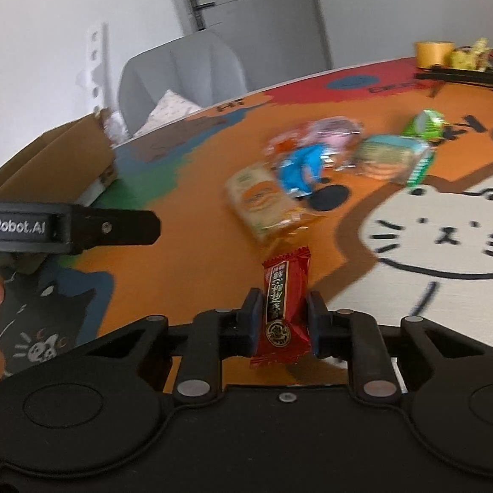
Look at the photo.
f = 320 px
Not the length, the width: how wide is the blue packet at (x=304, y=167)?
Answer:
approx. 3.5 centimeters
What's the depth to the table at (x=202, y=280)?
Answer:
approx. 20.8 centimeters
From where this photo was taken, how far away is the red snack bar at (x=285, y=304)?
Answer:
approx. 12.2 centimeters
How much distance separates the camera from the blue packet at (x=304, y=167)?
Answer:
approx. 23.3 centimeters
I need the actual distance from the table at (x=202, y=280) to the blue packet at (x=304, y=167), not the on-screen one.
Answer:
approx. 10.9 centimeters
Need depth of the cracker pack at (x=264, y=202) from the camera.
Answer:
approx. 21.2 centimeters
